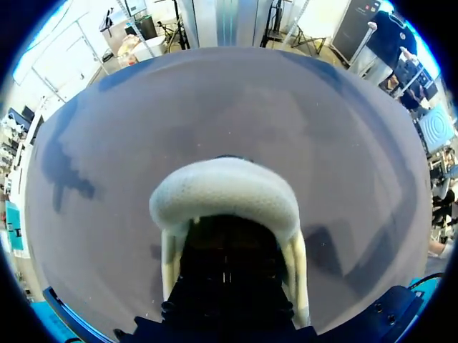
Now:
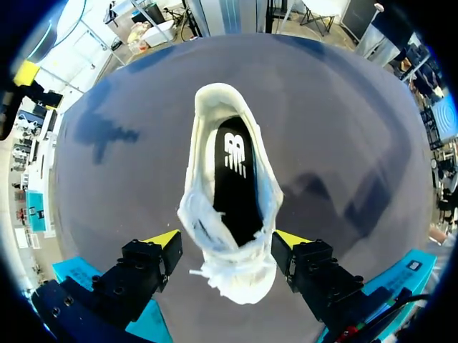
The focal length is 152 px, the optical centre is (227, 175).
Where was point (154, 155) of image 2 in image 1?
[114, 227]
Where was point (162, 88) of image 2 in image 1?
[128, 119]
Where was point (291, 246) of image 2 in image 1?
on the gripper
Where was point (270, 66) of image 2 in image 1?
[284, 92]
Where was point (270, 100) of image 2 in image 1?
[289, 149]
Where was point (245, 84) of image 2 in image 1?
[250, 120]
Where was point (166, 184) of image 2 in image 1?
[135, 272]
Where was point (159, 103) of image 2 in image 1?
[120, 142]
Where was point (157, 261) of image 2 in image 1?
on the gripper
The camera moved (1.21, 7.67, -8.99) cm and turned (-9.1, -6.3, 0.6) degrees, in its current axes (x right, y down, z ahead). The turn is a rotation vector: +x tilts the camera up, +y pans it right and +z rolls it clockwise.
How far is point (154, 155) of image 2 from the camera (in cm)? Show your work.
Same point in image 1: (114, 227)
Lens distortion: too large to triangulate
Depth ≈ 25.0 cm
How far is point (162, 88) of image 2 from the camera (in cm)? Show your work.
Same point in image 1: (128, 119)
Lens distortion: too large to triangulate
Depth ≈ 26.6 cm
